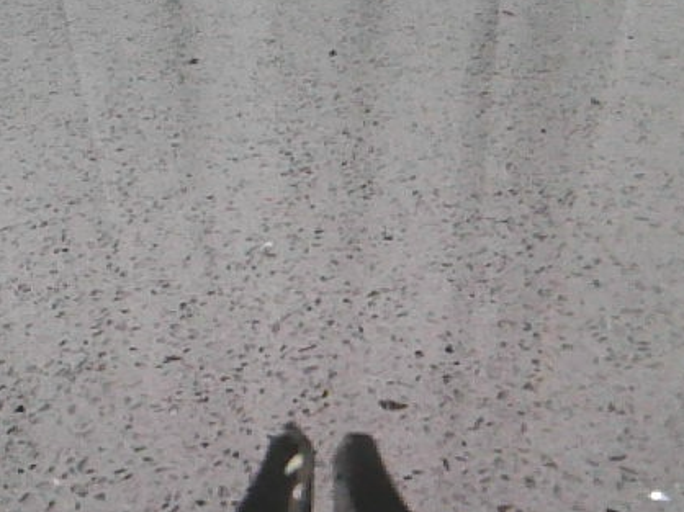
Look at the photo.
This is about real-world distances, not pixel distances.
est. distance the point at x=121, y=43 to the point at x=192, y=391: 23 centimeters.
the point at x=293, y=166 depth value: 27 centimeters.
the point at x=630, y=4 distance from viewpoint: 39 centimeters.
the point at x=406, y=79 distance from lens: 33 centimeters.
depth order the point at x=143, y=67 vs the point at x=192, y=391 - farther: The point at x=143, y=67.
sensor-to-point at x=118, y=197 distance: 26 centimeters.
